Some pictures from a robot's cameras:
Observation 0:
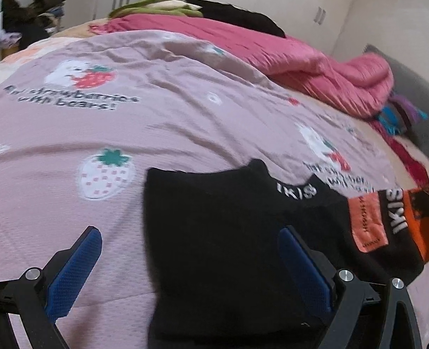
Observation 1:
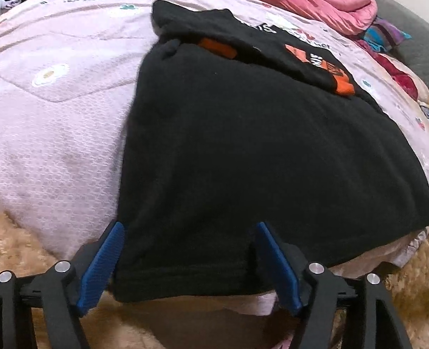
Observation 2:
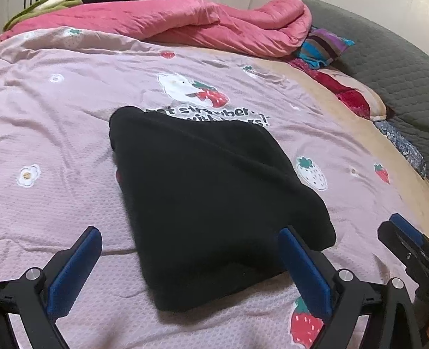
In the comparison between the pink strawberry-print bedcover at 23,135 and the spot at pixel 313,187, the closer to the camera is the pink strawberry-print bedcover at 23,135.
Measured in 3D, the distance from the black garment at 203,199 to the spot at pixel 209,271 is 2 inches.
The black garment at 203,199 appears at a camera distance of 7 inches.
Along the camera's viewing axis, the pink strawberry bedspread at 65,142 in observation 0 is 9 inches out.
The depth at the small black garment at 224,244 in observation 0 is 8 inches.
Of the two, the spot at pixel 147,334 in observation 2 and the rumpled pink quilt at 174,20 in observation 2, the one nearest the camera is the spot at pixel 147,334 in observation 2.
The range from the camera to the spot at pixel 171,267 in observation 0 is 6 inches.
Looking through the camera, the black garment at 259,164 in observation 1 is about 6 inches away.
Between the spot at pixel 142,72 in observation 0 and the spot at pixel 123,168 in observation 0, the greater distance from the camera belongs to the spot at pixel 142,72 in observation 0.
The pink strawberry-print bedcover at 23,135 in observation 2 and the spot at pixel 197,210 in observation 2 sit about 11 inches from each other.
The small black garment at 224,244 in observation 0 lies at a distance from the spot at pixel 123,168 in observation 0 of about 5 inches.
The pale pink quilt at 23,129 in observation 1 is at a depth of 5 inches.
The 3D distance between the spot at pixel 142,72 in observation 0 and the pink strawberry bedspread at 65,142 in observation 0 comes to 10 inches.
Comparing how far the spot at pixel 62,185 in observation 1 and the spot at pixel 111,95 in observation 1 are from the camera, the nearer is the spot at pixel 62,185 in observation 1.
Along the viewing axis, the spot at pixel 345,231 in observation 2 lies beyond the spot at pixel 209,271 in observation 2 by 5 inches.
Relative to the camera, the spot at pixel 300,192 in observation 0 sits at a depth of 12 inches.
